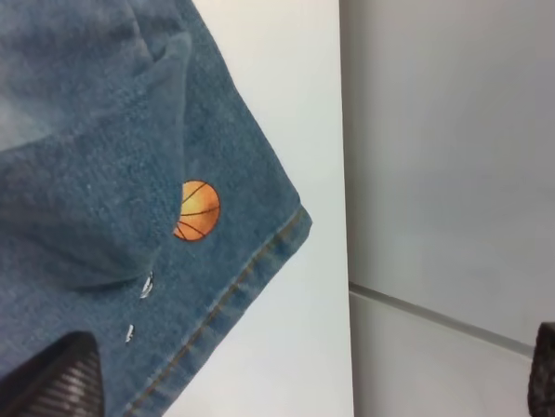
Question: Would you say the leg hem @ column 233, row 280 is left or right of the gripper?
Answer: left

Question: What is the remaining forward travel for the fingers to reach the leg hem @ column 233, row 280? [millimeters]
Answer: approx. 126 mm

